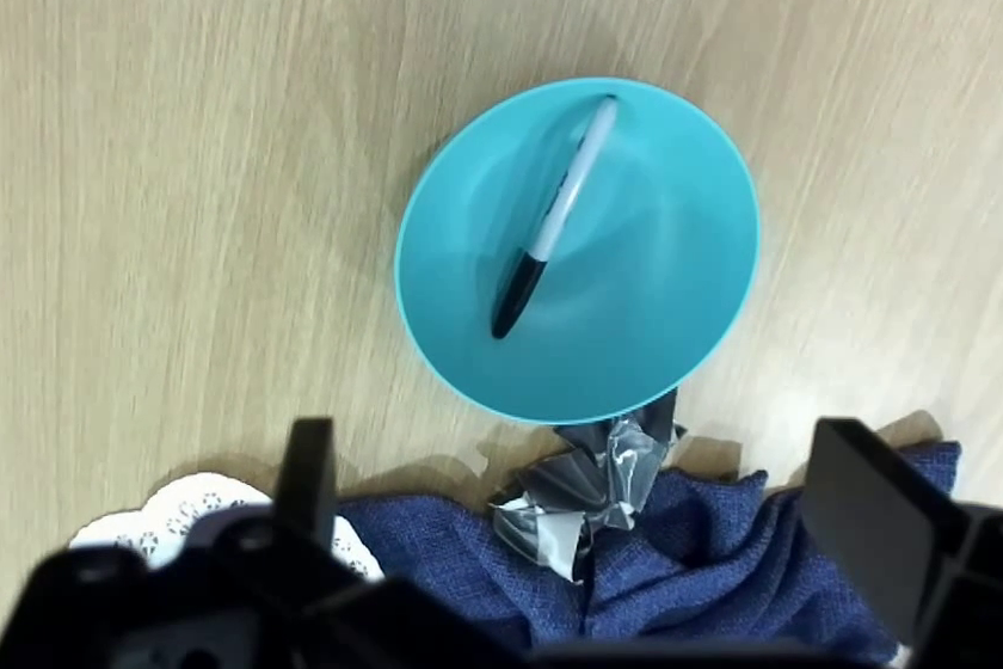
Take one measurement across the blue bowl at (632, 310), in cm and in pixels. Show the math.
Physical span ≈ 16.6 cm
Opposite edges: (446, 381), (708, 118)
Apparent span = sqrt((708 - 446)^2 + (381 - 118)^2) = 371 px
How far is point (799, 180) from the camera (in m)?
0.46
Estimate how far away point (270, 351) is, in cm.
47.7
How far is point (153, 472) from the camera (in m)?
0.50
